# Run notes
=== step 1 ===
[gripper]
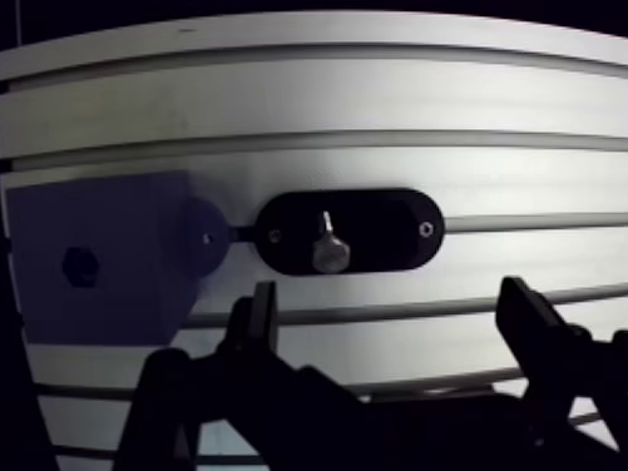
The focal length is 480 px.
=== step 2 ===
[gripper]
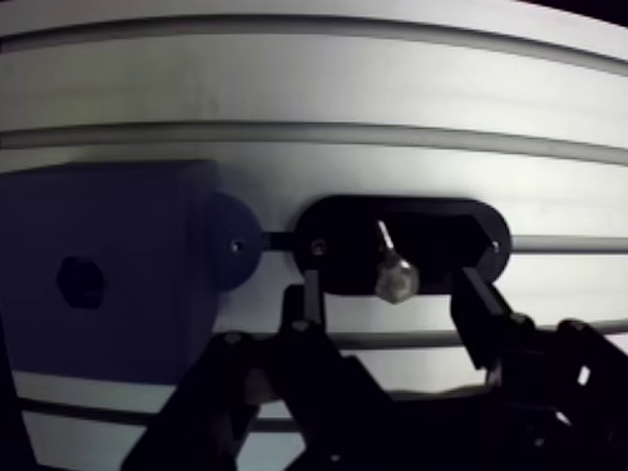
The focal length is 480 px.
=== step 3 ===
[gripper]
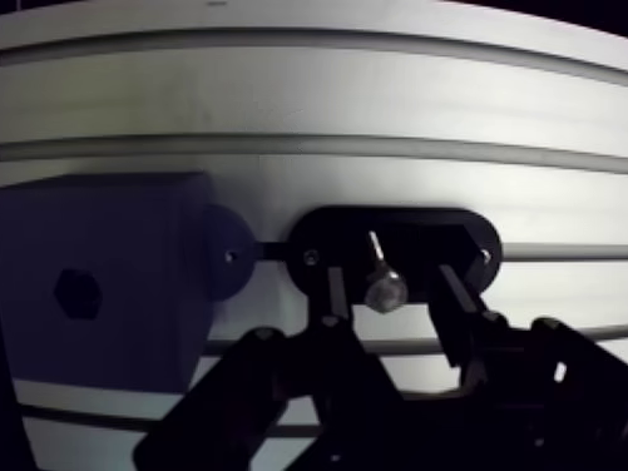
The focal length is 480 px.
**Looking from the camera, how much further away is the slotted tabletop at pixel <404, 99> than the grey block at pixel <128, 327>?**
The extra depth of the slotted tabletop at pixel <404, 99> over the grey block at pixel <128, 327> is 6.0 cm.

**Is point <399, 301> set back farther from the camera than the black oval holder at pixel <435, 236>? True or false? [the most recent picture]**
false

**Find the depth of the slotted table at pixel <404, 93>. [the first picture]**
The estimated depth of the slotted table at pixel <404, 93> from the camera is 25.7 cm.

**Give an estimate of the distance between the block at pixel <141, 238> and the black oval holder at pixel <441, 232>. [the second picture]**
The segment joining the block at pixel <141, 238> and the black oval holder at pixel <441, 232> has a length of 13.1 cm.

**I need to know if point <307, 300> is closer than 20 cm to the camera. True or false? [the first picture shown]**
false

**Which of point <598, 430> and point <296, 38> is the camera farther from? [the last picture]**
Looking at point <598, 430> and point <296, 38>, the one further back is point <296, 38>.

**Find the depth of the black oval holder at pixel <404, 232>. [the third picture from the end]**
Looking through the camera, the black oval holder at pixel <404, 232> is about 25.6 cm away.

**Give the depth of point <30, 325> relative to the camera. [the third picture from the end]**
Relative to the camera, point <30, 325> sits at a depth of 19.7 cm.

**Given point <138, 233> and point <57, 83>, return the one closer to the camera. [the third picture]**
Out of point <138, 233> and point <57, 83>, closest to the camera is point <138, 233>.

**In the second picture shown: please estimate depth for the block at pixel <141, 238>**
The distance from the camera to the block at pixel <141, 238> comes out to 14.7 cm.

